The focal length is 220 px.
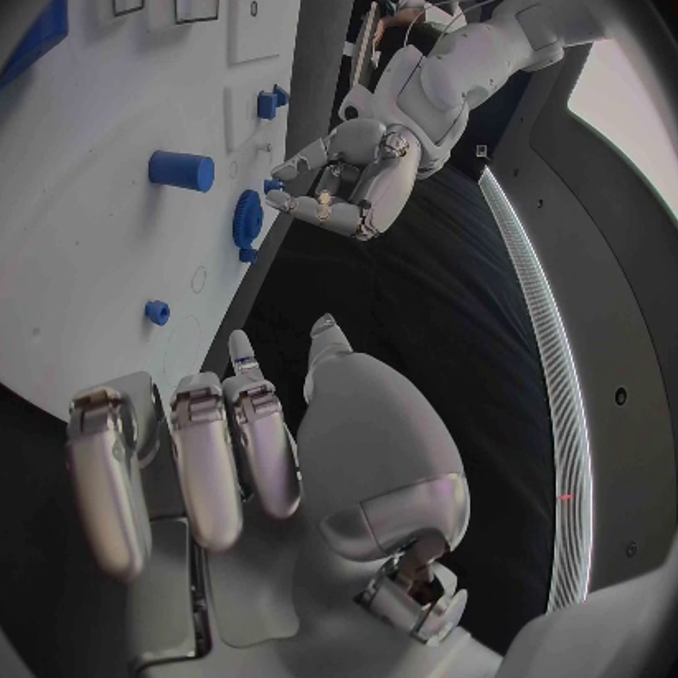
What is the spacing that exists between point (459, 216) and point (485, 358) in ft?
3.84

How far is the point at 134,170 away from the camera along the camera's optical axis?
71 millimetres

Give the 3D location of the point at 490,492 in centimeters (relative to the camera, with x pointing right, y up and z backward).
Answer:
(66.3, -50.7, -74.2)

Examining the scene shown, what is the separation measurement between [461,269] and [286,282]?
1120 mm

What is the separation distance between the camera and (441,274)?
1.23 m

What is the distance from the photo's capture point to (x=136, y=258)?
0.09m

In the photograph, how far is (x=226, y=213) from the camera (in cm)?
20.2

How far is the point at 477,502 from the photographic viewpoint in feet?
2.34

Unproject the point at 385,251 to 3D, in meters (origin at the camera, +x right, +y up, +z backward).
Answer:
(0.253, 0.378, -1.162)

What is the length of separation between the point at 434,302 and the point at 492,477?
0.72 m

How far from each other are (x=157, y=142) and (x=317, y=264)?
0.92m

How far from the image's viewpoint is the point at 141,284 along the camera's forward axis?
0.335ft

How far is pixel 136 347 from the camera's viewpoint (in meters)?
0.11

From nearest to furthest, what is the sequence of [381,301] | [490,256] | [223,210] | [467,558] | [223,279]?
[223,210] → [223,279] → [467,558] → [381,301] → [490,256]

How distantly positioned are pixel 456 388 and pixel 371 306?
1.571 ft

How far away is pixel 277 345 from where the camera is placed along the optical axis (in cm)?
74.4

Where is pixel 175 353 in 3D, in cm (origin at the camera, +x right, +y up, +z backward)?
(-15.0, -1.0, -16.9)

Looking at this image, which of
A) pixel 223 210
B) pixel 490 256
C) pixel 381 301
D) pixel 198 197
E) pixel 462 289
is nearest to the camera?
pixel 198 197

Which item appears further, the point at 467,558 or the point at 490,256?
the point at 490,256

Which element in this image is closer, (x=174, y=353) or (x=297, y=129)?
(x=174, y=353)

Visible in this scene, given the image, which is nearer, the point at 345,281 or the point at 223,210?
the point at 223,210

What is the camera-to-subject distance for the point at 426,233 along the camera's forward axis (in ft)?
4.56

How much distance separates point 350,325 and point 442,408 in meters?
0.47
